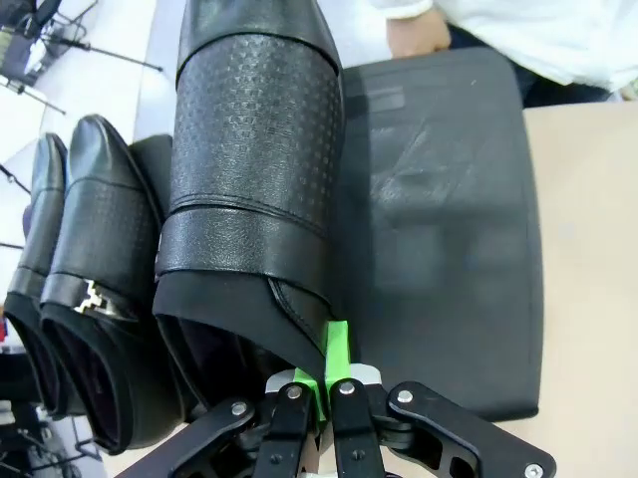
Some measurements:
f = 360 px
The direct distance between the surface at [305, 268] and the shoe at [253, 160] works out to 39 mm.
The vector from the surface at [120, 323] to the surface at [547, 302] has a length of 329 mm.
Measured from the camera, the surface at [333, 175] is 136 mm away.
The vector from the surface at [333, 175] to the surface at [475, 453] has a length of 105 mm.
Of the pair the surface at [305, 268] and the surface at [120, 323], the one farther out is the surface at [120, 323].
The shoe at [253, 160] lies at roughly 114 mm from the camera.
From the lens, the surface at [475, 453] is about 75 mm away.
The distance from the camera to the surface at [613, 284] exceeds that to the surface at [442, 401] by 149 mm.
